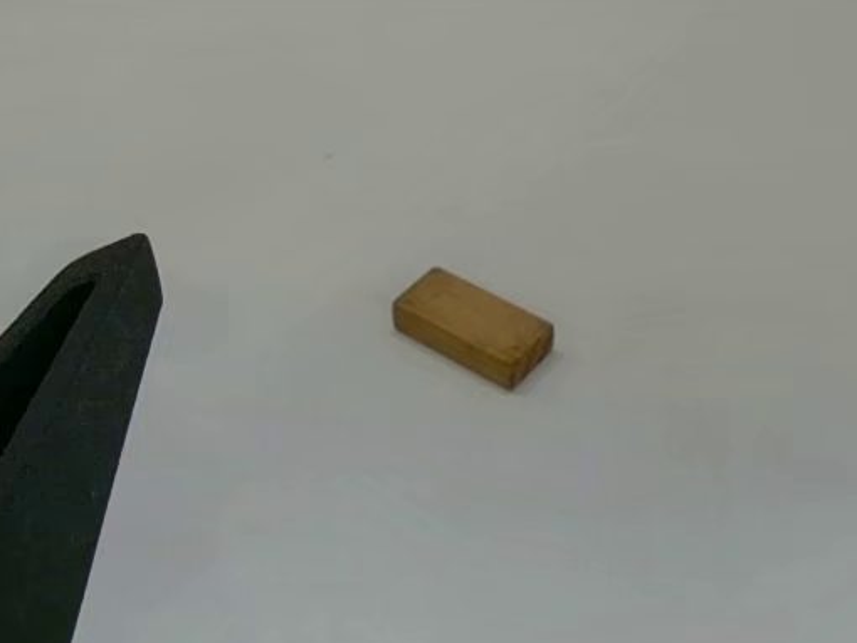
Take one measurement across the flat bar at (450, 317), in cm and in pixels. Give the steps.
True size ≈ 6.0 cm
Opposite edges: (401, 293), (540, 362)
Size in pixels = √((540 − 401)² + (362 − 293)²) = 155 px
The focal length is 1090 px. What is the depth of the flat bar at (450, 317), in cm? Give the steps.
Depth = focal length × true size ÷ size in pixels = 1090 × 6.0 ÷ 155 = 42.2 cm
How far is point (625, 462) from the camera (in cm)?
36.6
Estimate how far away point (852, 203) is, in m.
0.477
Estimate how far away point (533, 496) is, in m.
0.355
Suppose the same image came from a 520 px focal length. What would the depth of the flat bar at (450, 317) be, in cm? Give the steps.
Depth = focal length × true size ÷ size in pixels = 520 × 6.0 ÷ 155 = 20.1 cm
